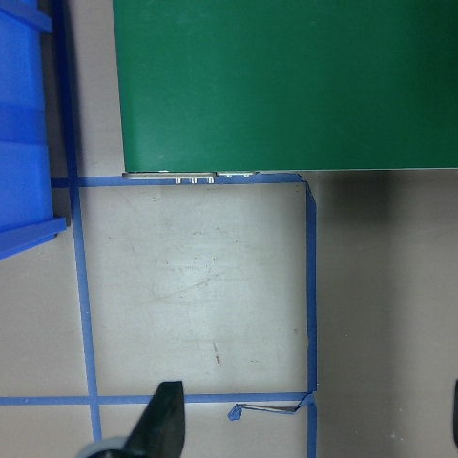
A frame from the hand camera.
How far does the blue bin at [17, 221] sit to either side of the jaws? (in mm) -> 252 mm to the left to line up with the blue bin at [17, 221].
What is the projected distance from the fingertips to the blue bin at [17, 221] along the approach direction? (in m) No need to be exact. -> About 0.23 m, forward only.
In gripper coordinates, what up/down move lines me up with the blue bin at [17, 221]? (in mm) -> For the arm to point straight at the blue bin at [17, 221], its up/down shift in the gripper's frame is 39 mm up.
